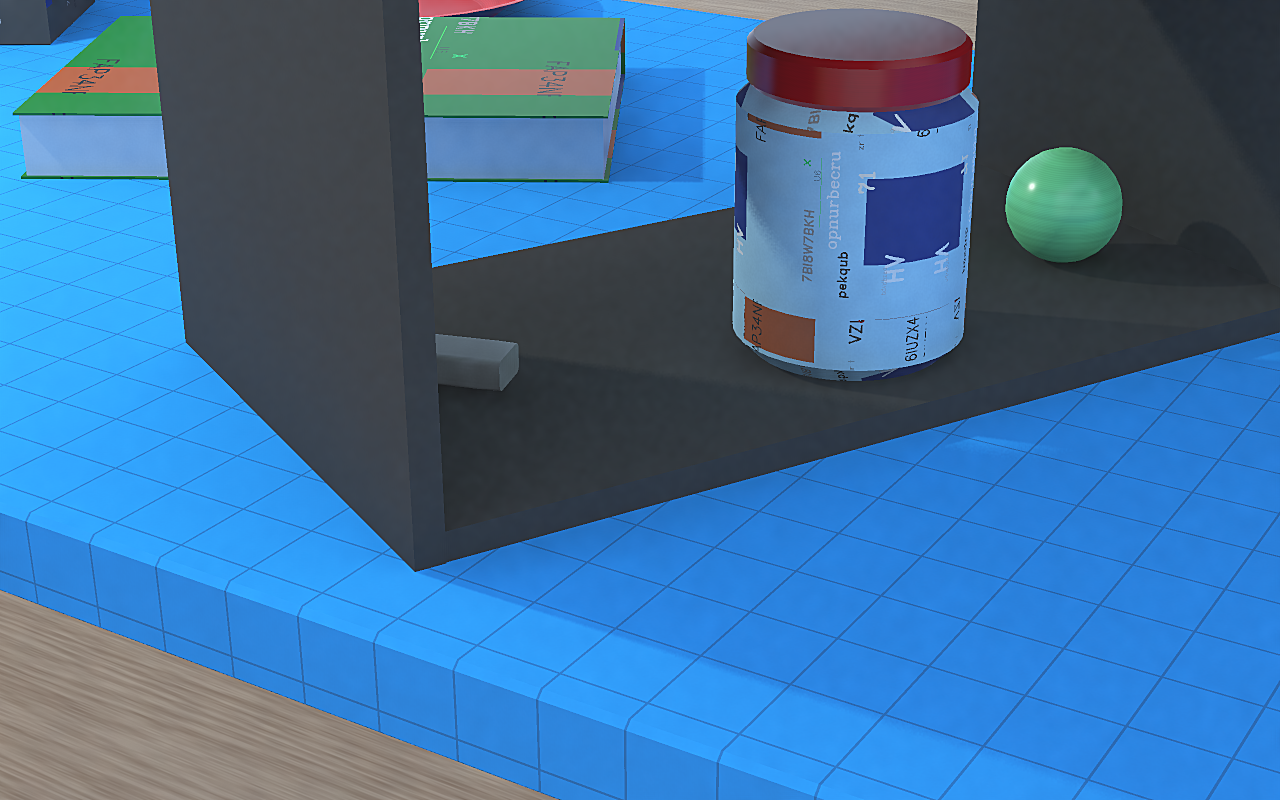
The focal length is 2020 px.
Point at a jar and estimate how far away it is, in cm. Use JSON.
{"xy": [853, 192], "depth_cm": 58.4}
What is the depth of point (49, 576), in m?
0.561
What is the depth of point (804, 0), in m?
4.998
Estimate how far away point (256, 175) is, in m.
0.569
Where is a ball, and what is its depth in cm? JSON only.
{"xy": [1064, 205], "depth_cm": 68.3}
